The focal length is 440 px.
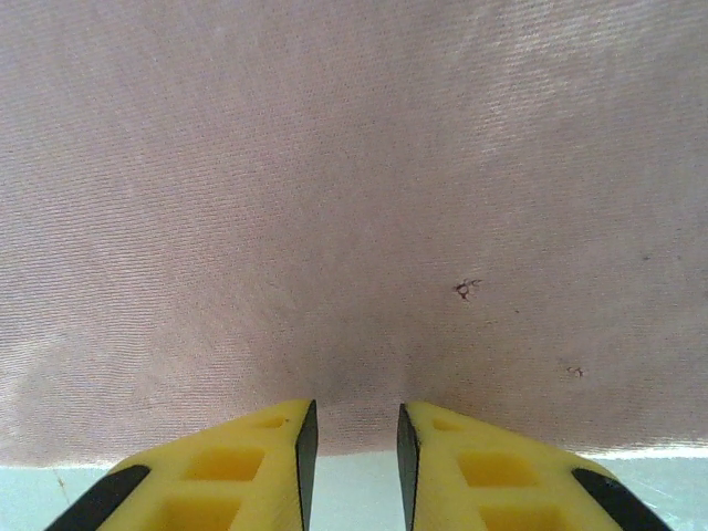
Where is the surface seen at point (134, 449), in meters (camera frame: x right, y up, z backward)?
(-0.059, -0.050, -0.116)

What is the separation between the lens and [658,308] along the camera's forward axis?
78 mm

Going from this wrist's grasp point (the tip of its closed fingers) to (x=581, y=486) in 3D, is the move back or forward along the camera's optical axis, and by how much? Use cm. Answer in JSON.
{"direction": "back", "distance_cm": 3.4}

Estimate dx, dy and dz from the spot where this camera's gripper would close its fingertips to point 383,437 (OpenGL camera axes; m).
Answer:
(0.006, -0.007, -0.008)

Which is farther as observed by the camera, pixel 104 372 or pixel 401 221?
pixel 104 372

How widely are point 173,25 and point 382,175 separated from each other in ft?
0.134

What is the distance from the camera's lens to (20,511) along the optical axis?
13.8cm

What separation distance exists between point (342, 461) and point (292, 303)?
46 millimetres

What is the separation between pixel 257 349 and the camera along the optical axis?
0.312ft

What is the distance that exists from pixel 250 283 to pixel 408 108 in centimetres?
4.5

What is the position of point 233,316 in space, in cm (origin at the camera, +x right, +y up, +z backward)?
(-2.5, -1.1, -9.2)

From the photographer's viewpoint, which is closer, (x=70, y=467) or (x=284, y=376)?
(x=284, y=376)

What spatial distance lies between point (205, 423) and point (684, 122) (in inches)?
4.50

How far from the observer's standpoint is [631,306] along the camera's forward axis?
7.9 cm

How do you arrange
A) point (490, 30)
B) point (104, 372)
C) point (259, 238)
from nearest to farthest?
point (490, 30), point (259, 238), point (104, 372)

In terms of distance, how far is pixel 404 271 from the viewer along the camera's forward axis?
0.269 feet

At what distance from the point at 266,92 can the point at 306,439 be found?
0.203 ft

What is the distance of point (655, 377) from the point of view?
0.085 meters

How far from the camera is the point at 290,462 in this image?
0.066 metres

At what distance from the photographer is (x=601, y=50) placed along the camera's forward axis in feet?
0.203

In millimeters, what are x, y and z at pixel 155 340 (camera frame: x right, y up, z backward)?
(-44, -17, -98)

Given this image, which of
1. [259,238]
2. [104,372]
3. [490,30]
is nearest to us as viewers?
[490,30]

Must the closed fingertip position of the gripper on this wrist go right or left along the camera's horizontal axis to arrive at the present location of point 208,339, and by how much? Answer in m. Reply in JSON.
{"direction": "left", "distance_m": 0.033}

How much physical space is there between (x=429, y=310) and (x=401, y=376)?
0.70 inches

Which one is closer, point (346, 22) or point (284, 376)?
point (346, 22)

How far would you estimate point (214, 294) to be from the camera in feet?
0.296

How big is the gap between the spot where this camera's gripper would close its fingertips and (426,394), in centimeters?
1.6
